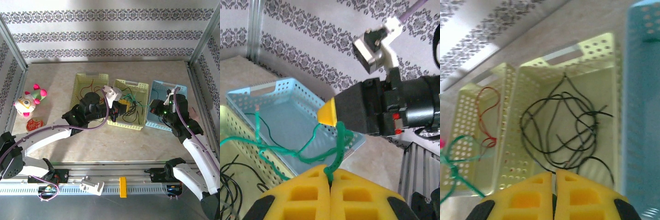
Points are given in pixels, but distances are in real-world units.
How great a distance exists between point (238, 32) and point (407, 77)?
620 millimetres

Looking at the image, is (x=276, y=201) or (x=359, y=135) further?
(x=359, y=135)

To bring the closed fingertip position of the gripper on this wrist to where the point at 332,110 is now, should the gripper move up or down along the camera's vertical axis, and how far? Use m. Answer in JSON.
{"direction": "up", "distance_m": 0.034}

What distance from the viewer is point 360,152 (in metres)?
0.519

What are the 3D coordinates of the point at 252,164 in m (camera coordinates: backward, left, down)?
(-0.376, 0.163, 0.115)

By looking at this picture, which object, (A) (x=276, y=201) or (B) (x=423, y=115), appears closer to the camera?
(A) (x=276, y=201)

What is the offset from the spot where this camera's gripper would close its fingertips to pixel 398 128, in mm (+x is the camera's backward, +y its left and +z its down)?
(-76, -64, -18)

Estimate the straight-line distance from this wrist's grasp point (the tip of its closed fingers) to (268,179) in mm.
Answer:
307

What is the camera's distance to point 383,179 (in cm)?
46.9

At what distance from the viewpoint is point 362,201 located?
7.4cm

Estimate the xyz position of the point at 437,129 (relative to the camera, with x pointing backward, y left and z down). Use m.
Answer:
(-0.197, -0.119, 0.021)

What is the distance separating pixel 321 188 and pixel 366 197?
1.9cm

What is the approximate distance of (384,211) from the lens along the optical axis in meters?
0.057

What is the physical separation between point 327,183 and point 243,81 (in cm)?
60.4

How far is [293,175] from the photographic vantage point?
30.7 cm

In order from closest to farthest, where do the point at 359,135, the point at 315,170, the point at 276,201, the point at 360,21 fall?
the point at 276,201
the point at 315,170
the point at 359,135
the point at 360,21

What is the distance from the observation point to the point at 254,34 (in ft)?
2.327

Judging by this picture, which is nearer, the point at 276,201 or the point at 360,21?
the point at 276,201

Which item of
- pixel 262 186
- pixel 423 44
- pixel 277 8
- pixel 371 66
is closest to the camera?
pixel 371 66

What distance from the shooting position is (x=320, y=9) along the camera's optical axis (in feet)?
1.912

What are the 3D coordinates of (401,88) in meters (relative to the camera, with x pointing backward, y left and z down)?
(-0.171, -0.068, -0.020)

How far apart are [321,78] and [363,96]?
51.0 cm

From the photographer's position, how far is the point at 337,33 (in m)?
0.594

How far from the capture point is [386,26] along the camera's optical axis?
20.4 cm

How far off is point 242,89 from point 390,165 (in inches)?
17.62

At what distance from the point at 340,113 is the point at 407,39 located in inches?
16.95

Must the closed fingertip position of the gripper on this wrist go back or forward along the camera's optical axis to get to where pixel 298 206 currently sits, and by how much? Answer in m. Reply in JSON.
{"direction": "back", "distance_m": 0.034}
